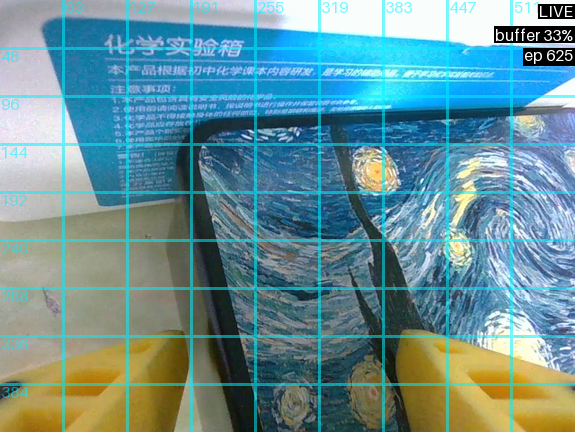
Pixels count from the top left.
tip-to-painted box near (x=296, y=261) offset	right: 0.1 centimeters, up: 1.7 centimeters, forward: 0.6 centimeters
